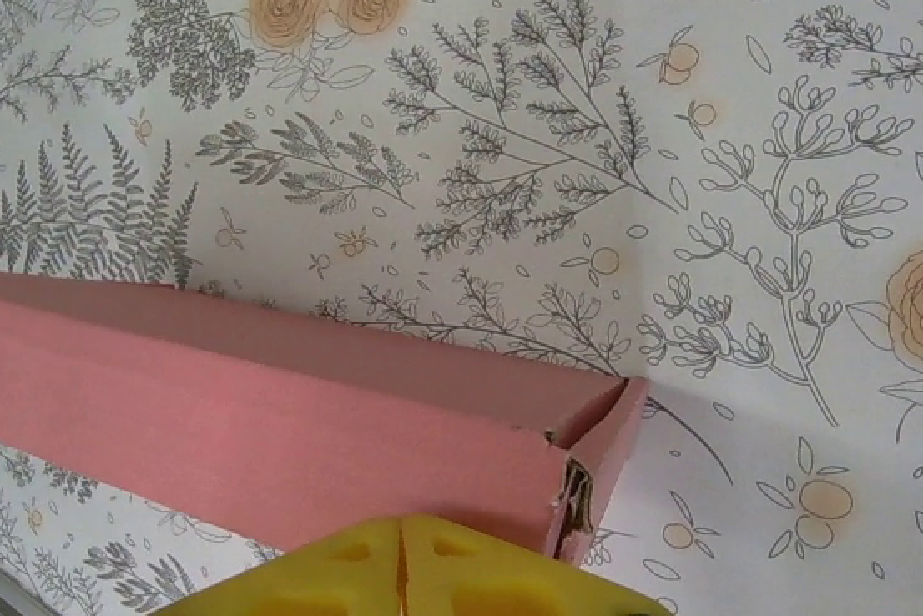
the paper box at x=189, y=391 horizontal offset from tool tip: left 4 cm
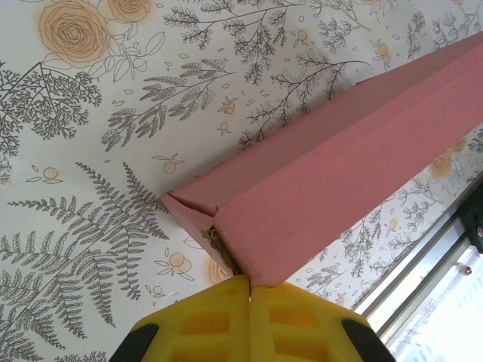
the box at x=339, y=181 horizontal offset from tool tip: right 3 cm
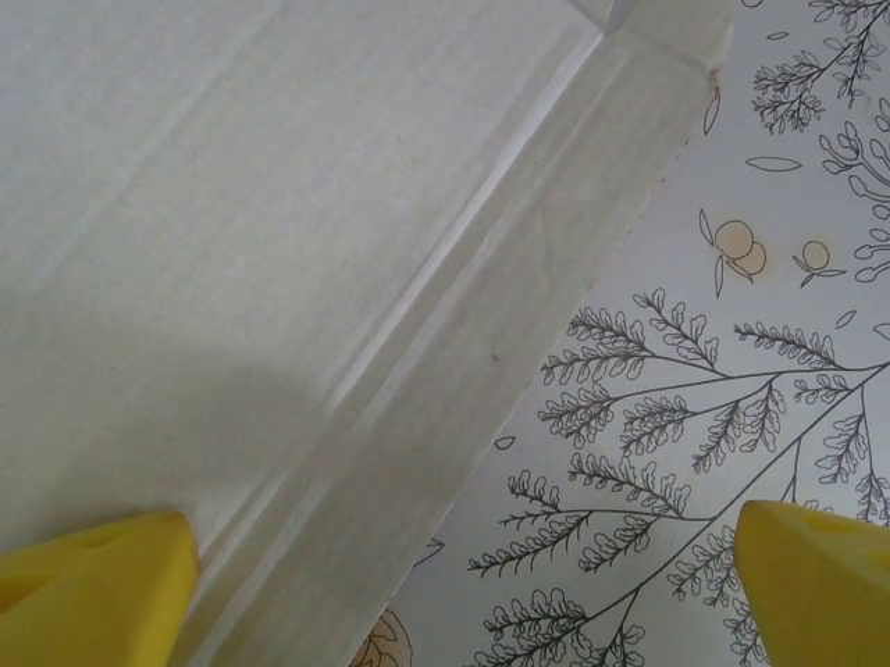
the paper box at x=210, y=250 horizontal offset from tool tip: left 5 cm
